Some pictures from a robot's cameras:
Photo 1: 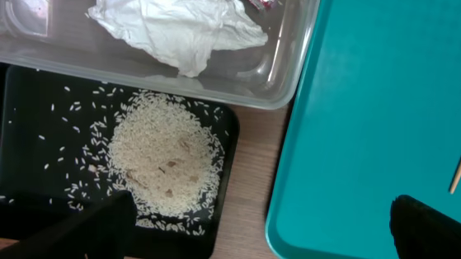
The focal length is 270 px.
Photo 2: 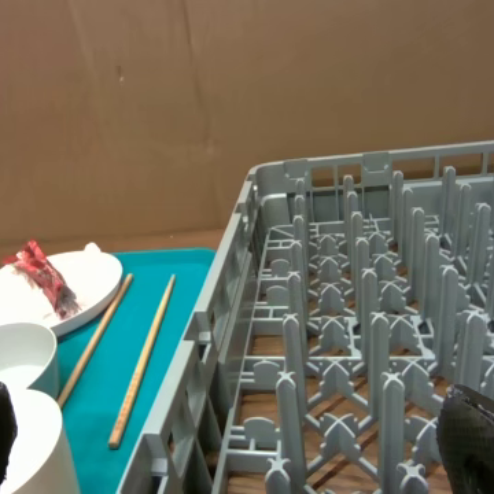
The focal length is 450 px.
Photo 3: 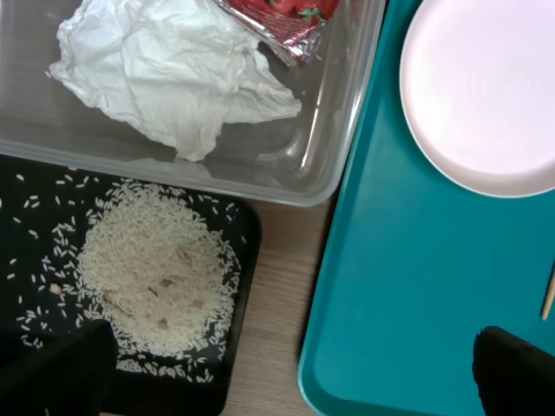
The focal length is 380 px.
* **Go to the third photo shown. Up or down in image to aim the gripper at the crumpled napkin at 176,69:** Up
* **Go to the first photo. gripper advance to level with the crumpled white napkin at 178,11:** 198 mm
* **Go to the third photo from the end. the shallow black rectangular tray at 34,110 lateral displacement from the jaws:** 256 mm to the left
